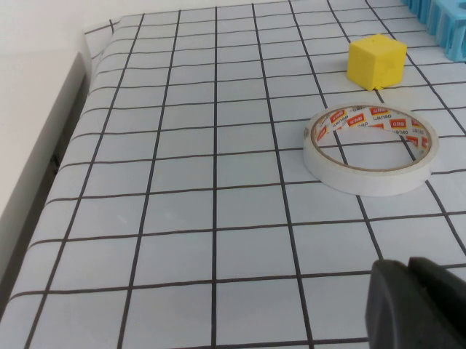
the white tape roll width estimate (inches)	3.7
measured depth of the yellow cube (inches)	16.1
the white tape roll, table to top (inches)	0.8
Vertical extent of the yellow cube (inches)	1.5
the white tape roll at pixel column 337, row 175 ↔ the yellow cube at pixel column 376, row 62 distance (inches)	5.9
